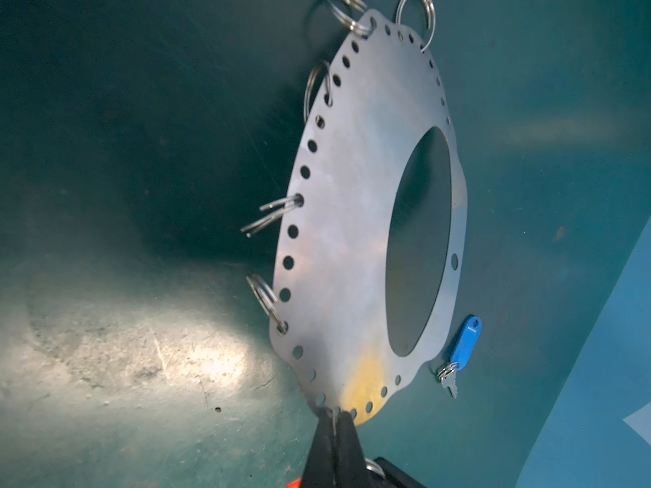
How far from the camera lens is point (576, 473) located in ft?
1.362

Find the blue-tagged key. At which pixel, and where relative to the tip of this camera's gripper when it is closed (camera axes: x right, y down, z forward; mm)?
[465,344], offset (123, 24, 144)

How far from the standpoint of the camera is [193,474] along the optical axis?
139 millimetres

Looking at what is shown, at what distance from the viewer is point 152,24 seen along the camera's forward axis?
0.096m

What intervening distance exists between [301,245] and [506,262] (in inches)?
8.90

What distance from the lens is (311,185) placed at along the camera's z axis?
0.328 ft

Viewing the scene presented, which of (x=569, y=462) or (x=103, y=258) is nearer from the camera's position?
(x=103, y=258)

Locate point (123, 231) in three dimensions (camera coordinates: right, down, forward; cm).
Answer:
(-7.4, -0.4, 10.3)

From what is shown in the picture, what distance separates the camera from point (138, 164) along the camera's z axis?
10.1 cm

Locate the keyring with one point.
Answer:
[345, 236]

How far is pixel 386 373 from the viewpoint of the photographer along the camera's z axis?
13.2cm

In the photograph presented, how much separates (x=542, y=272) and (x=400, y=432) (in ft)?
0.704

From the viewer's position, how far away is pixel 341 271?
0.350 feet

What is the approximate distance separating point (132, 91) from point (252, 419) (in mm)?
151

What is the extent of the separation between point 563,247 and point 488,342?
133mm

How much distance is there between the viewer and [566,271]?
0.314 metres

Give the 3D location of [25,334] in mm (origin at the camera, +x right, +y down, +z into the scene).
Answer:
(-104, 29, 96)

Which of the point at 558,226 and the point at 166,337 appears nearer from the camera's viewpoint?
the point at 166,337

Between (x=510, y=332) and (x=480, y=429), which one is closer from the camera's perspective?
(x=510, y=332)
